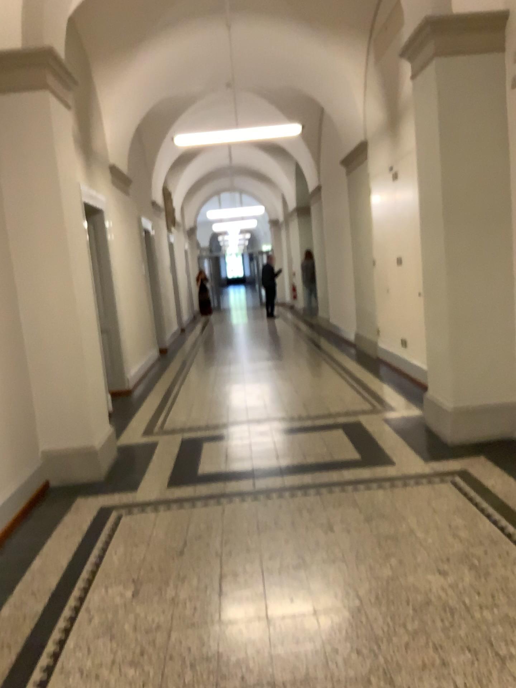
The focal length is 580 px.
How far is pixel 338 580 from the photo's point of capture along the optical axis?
2629 millimetres

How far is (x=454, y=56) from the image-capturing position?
4.07m

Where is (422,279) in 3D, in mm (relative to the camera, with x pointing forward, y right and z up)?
(4637, 1303, 500)

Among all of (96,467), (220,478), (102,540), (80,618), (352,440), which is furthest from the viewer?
(352,440)

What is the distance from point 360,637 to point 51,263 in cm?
311

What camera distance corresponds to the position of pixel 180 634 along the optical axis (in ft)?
7.67

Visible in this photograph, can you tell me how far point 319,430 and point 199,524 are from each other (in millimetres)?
1800

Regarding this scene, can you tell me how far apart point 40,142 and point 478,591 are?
376 centimetres

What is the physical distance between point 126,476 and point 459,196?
317 cm

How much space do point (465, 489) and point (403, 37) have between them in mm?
3413

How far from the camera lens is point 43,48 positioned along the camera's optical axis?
3916 millimetres

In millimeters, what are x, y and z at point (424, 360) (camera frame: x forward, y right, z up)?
(4934, 1410, -155)

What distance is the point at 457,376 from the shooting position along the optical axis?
4.40m

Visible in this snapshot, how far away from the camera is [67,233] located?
4082 mm

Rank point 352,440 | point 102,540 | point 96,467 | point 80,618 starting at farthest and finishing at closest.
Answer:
point 352,440 > point 96,467 > point 102,540 > point 80,618

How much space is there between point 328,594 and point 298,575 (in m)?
0.21

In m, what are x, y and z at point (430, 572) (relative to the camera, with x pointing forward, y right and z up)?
(2.63, 0.78, -1.05)

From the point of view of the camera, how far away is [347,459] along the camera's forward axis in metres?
4.24

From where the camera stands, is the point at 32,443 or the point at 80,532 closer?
the point at 80,532

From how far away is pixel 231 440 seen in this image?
15.7 feet

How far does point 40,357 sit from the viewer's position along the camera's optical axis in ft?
13.5

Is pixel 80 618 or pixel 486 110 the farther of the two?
pixel 486 110
